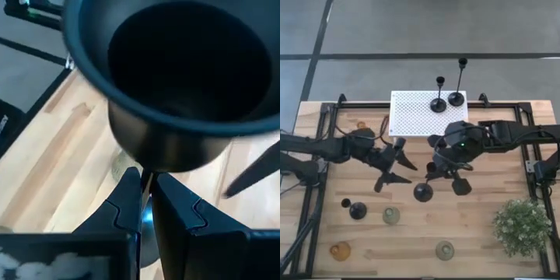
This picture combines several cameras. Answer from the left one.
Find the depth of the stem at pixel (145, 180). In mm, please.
I'd estimate 95 mm.
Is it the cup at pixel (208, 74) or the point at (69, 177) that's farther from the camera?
It would be the point at (69, 177).
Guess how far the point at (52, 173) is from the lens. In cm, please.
Maybe 43.4 cm.
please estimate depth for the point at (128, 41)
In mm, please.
Maybe 89 mm.
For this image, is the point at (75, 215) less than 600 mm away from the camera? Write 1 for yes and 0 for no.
1
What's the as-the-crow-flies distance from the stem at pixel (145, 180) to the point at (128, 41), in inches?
About 2.0 in, straight-line.
